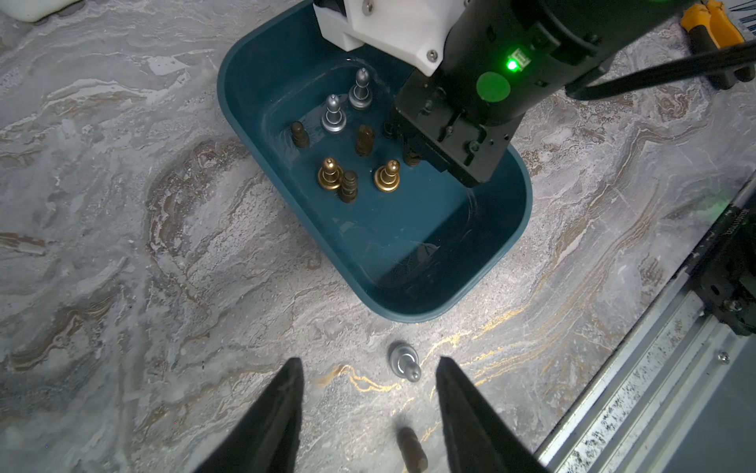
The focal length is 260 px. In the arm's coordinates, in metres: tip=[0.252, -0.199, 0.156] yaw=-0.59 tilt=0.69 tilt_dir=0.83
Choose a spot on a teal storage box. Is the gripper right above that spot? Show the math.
Teal storage box: at (525, 213)
Going straight down, the gripper lands at: (353, 320)
Error right in the image ≈ 0.126 m
Error up in the image ≈ 0.077 m
Image right, in the arm's axes = (cos(yaw), sin(yaw)) = (cos(-0.59), sin(-0.59)) = (0.831, -0.556)
Image up, in the arm's axes = (-sin(yaw), cos(yaw)) = (0.556, 0.831)
Move = error right × image right + error up × image up = 0.126 × (0.831, -0.556) + 0.077 × (0.556, 0.831) = (0.148, -0.006) m
Target = tip + move = (0.252, -0.199) + (0.148, -0.006) = (0.400, -0.205) m
Length of the move = √(0.148² + (-0.006)²) = 0.148 m
Lined up (within 0.02 m)? 0.148 ≥ 0.02, so no
